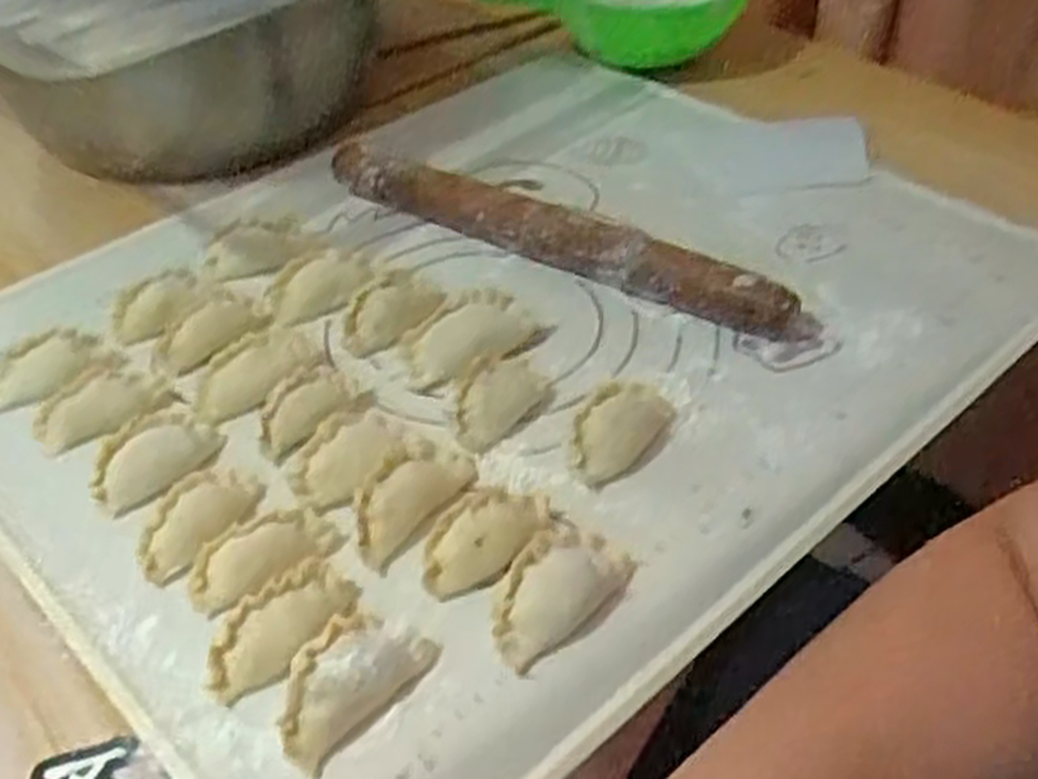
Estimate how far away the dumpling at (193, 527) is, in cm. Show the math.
Endpoints: (145, 576), (256, 481)
Physical size: about 5.8 cm
Size in pixels = sqrt((256 - 145)^2 + (576 - 481)^2) = 146 px
Focal length: about 1070 px
Depth = focal length * physical size / size in pixels = 1070 * 5.8 / 146 = 42.5 cm
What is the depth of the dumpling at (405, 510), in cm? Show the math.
Endpoints: (362, 560), (468, 458)
Physical size: about 5.9 cm
Size in pixels = sqrt((468 - 362)^2 + (560 - 458)^2) = 147 px
Depth = focal length * physical size / size in pixels = 1070 * 5.9 / 147 = 42.9 cm
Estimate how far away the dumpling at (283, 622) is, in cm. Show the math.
Endpoints: (209, 689), (333, 569)
Physical size: about 6.2 cm
Size in pixels = sqrt((333 - 209)^2 + (689 - 569)^2) = 173 px
Depth = focal length * physical size / size in pixels = 1070 * 6.2 / 173 = 38.3 cm
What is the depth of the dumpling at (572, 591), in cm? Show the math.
Endpoints: (505, 662), (622, 551)
Physical size: about 5.9 cm
Size in pixels = sqrt((622 - 505)^2 + (662 - 551)^2) = 161 px
Depth = focal length * physical size / size in pixels = 1070 * 5.9 / 161 = 39.2 cm
